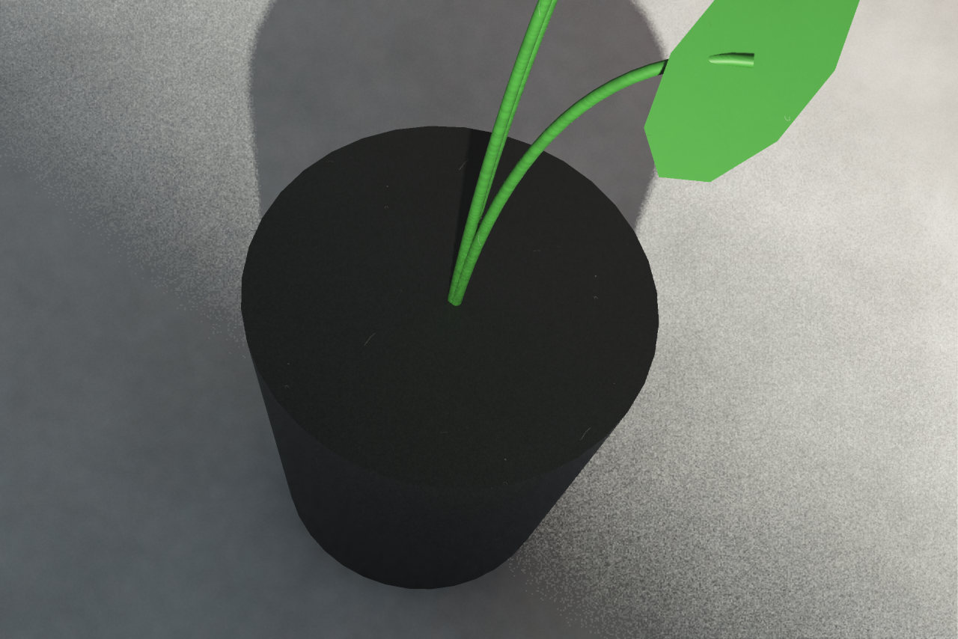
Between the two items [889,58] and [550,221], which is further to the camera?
[889,58]

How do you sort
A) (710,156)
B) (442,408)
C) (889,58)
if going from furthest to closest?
(889,58) > (442,408) > (710,156)

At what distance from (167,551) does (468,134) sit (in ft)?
0.642

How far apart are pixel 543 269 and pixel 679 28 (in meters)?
0.255

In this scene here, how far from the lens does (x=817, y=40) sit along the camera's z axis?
2.472 feet

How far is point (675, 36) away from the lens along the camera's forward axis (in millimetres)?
1109

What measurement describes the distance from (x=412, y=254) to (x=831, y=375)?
0.224 m

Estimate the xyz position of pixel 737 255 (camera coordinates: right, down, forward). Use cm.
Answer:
(10.6, -2.6, 105.6)

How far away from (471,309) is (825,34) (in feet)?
0.595

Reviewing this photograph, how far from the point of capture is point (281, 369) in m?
0.859

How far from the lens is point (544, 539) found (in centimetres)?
98.2

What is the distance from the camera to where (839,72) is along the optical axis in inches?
43.64

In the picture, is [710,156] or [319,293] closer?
[710,156]

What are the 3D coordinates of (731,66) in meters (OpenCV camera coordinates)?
(0.074, -0.074, 0.750)

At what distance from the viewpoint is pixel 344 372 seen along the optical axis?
2.824ft

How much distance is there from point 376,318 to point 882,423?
251 millimetres

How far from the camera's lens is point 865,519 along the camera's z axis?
100.1 cm

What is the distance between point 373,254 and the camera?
2.904 ft

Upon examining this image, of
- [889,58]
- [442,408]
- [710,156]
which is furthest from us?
[889,58]

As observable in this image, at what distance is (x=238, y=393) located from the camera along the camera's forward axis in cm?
99.9

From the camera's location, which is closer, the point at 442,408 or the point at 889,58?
the point at 442,408

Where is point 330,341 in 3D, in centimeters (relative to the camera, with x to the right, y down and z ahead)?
(-5.0, 0.7, 86.6)

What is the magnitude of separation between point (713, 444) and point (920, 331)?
0.105 metres
